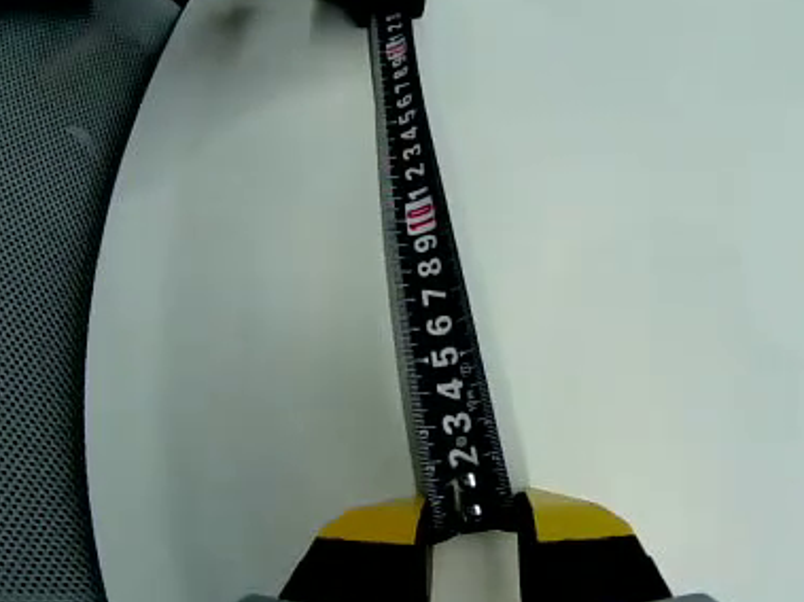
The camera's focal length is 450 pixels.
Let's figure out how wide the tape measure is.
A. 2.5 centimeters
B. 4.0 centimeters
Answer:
A
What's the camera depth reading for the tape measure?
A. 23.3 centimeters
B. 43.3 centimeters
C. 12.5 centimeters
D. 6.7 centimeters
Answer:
C
